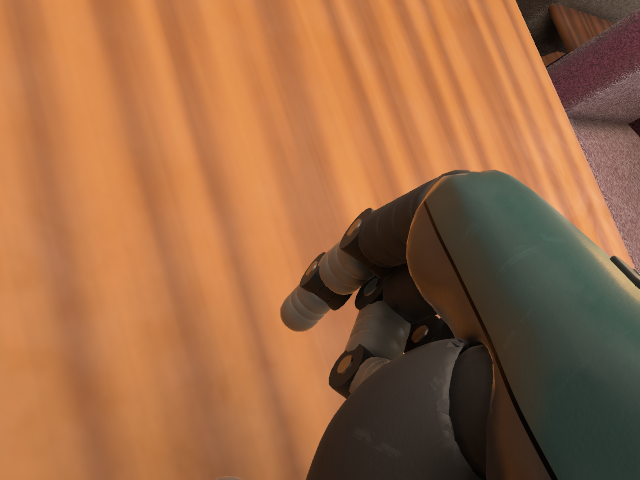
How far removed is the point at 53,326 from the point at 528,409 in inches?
8.38

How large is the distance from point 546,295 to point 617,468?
0.03 metres

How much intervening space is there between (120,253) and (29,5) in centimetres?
13.0

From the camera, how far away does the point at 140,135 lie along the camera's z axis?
305 millimetres

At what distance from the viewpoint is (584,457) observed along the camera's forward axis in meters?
0.07

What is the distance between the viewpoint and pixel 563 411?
3.07 inches

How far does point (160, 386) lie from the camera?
0.26m

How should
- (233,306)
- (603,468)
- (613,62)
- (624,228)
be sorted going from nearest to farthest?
(603,468)
(233,306)
(613,62)
(624,228)

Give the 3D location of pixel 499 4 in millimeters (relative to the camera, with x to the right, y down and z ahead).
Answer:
(188, -246, 638)

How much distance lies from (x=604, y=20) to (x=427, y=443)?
6.678 ft

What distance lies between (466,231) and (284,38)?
31.7 centimetres

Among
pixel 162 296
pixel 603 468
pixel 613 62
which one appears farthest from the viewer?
pixel 613 62

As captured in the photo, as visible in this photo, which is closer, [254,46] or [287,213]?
[287,213]

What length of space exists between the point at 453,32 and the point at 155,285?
0.40 meters

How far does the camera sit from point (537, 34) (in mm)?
1770

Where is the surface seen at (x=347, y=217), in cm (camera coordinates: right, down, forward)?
(1.7, -1.4, 37.6)

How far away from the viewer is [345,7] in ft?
1.51

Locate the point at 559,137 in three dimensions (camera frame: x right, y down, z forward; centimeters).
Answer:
(23.9, -10.2, 60.9)

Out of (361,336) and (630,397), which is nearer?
(630,397)

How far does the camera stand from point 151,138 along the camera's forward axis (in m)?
0.31

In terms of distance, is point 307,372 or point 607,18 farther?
point 607,18

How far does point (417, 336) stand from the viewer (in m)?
0.19

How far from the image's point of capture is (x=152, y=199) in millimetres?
295
